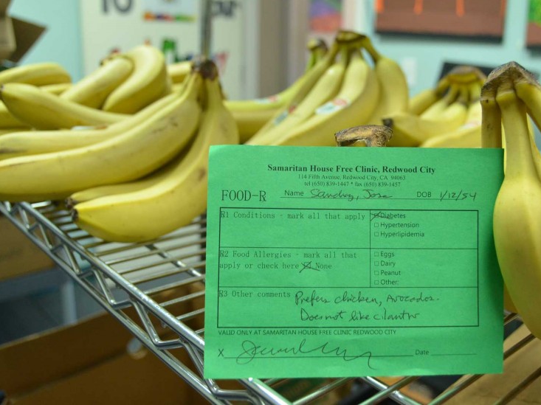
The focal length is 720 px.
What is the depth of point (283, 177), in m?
0.361
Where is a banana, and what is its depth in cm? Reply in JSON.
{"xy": [536, 244], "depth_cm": 35.2}
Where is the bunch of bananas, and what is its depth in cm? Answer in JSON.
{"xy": [328, 96], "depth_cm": 64.1}
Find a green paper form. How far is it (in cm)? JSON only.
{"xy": [352, 261], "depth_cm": 35.8}
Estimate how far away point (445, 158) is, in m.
0.366
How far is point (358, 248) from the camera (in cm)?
35.9
